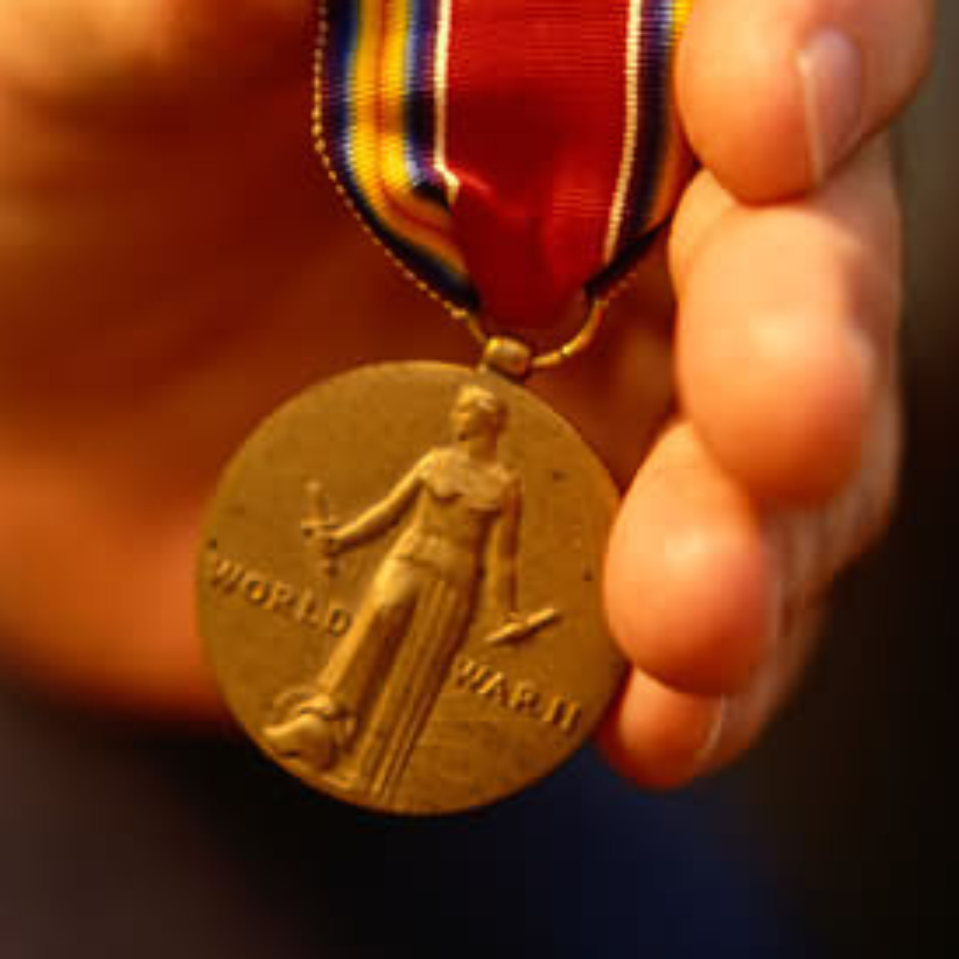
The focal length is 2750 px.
width across the round medal seen at (411, 586) - 3.6 centimetres
spatial distance the gold medal seen at (495, 222) to the medal ribbon seen at (516, 78) - 1.2 centimetres
